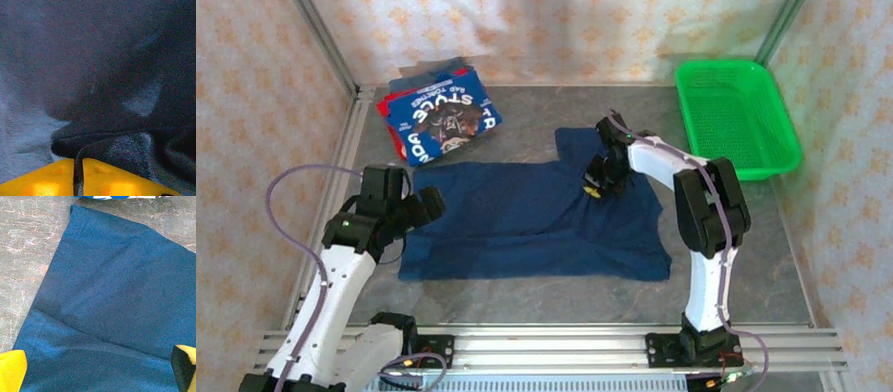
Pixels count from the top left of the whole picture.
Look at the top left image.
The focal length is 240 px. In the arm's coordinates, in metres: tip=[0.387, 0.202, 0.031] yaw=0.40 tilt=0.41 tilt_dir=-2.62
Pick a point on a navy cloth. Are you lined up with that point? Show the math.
Navy cloth: at (124, 150)
Where the gripper would land: (88, 152)
Offset right in the picture ≈ 0.016 m
Offset up in the picture ≈ 0.013 m
Picture right, in the arm's axes = (cos(yaw), sin(yaw)) = (cos(0.40), sin(0.40)) = (0.921, 0.389)
Picture up, in the arm's axes = (-sin(yaw), cos(yaw)) = (-0.389, 0.921)
Move = offset right × picture right + offset up × picture up = 0.016 × (0.921, 0.389) + 0.013 × (-0.389, 0.921) = (0.010, 0.018) m
Target = tip + move = (0.387, 0.202) + (0.010, 0.018) = (0.397, 0.220) m
Length of the move = √(0.010² + 0.018²) = 0.021 m
Lined up (within 0.02 m)? 0.021 ≥ 0.02, so no
